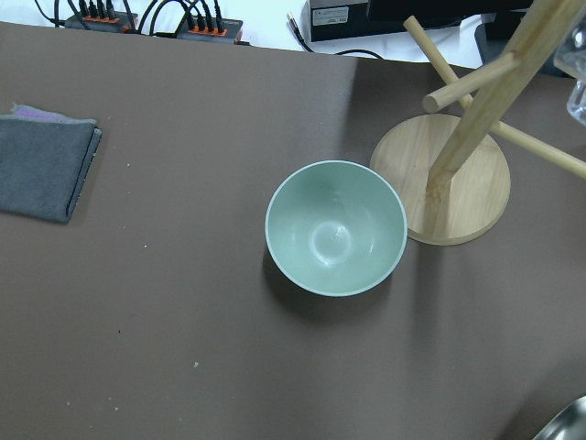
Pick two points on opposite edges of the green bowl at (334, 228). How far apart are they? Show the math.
Real size: about 13.5 cm
Opposite edges: (265, 228), (406, 228)
Size in the image = 406 - 265 = 141 px
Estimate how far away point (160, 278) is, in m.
0.457
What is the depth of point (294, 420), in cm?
40.8
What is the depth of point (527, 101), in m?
0.495
